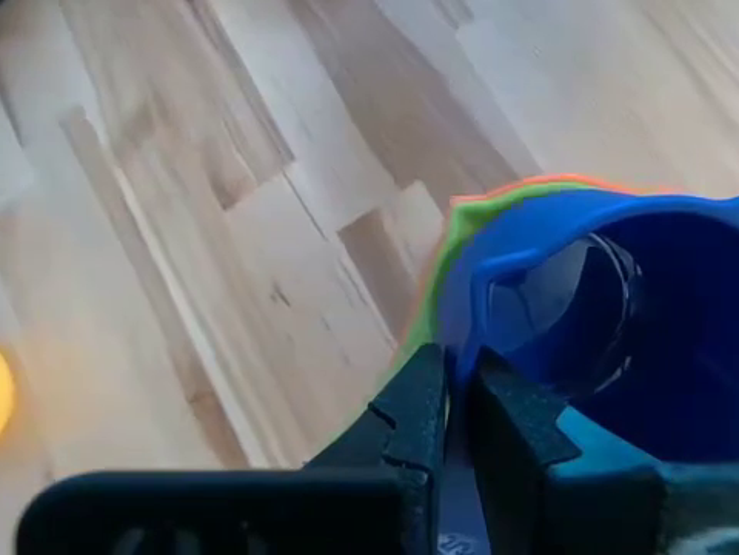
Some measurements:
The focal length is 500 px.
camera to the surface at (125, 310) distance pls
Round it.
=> 26 centimetres
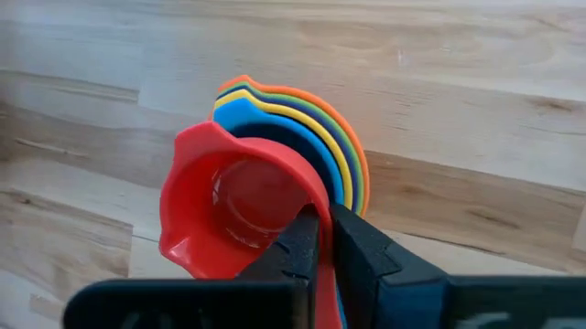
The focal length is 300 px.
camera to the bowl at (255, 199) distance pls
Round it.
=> 13 centimetres
